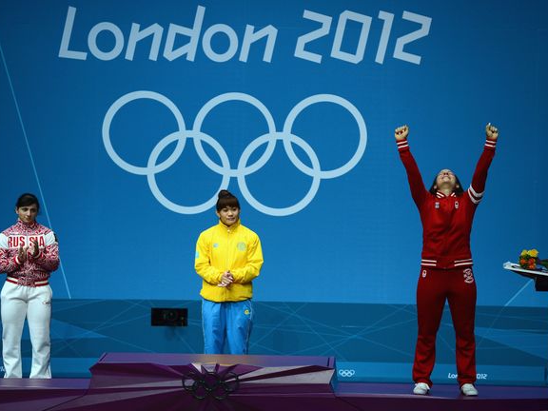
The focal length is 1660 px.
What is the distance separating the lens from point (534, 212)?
15012 millimetres

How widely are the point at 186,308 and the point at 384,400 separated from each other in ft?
18.6

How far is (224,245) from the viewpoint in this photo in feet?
42.5

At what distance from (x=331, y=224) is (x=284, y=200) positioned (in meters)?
0.48

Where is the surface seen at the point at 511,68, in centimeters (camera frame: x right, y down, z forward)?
(215, -124, 1503)

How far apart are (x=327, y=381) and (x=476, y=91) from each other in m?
5.82

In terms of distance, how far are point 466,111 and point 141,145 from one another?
3011mm

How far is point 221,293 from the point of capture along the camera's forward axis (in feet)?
42.2

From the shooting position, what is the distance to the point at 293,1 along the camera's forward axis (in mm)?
15228

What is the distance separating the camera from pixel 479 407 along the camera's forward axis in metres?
9.99

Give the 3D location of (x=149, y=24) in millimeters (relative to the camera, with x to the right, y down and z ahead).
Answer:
(-1148, -1676, 15338)

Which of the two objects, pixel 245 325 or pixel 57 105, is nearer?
pixel 245 325

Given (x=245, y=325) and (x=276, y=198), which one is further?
(x=276, y=198)

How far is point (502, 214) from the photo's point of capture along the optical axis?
15.0 meters

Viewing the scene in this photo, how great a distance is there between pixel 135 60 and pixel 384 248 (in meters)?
2.89

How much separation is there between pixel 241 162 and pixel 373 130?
1.25 metres

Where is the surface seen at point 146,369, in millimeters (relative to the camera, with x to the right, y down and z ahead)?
(-769, 987, 9973)

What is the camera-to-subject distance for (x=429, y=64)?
15.1m

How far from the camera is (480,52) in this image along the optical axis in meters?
15.1

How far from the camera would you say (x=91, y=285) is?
50.6 ft
